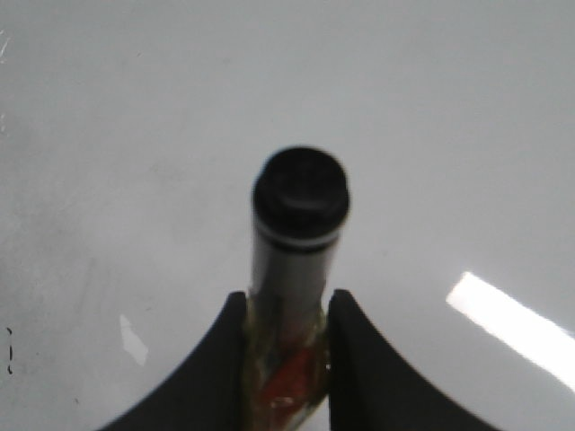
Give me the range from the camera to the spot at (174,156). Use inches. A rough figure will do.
About 10 inches

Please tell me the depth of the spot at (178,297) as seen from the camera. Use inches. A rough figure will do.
About 8 inches

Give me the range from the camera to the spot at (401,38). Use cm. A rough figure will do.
About 27 centimeters

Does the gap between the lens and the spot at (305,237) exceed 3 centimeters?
Yes

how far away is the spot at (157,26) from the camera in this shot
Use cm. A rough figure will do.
About 33 centimeters

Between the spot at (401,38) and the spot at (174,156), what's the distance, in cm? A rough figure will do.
About 15 centimeters

